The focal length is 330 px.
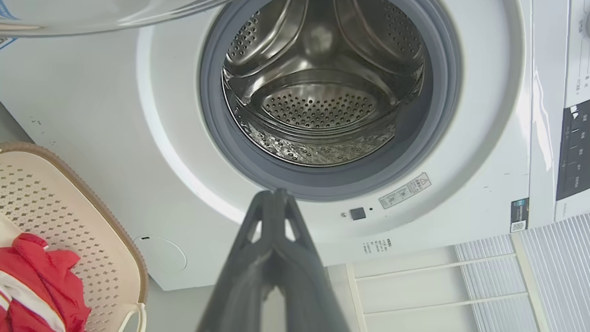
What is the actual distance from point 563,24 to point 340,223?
1.281 feet

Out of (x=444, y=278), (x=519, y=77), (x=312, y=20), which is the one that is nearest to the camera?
(x=519, y=77)

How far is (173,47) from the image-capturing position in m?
0.424

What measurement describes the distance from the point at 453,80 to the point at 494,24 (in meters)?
0.071

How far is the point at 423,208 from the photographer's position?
52.3cm

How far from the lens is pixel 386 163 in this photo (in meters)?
0.504

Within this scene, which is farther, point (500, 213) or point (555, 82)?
point (500, 213)

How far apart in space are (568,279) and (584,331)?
0.281 meters

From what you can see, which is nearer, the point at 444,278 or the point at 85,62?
the point at 85,62

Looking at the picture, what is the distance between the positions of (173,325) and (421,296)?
4.813 feet

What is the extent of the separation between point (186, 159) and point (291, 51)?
0.419m

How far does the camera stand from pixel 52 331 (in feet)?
1.213

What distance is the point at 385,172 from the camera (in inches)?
19.95

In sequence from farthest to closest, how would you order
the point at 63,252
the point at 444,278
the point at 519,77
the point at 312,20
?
the point at 444,278
the point at 312,20
the point at 63,252
the point at 519,77

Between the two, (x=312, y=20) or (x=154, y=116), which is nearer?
(x=154, y=116)

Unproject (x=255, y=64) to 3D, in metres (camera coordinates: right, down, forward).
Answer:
(-0.099, -0.251, 0.813)

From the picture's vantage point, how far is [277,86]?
2.722 feet

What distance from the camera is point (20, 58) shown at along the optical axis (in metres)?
0.431

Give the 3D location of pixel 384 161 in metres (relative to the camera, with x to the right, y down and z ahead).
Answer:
(0.136, -0.006, 0.508)

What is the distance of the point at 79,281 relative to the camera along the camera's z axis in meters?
0.480

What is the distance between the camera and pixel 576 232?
6.051 ft

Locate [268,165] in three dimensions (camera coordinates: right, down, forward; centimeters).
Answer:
(-4.5, -0.1, 53.6)

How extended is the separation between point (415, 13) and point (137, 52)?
1.126 ft
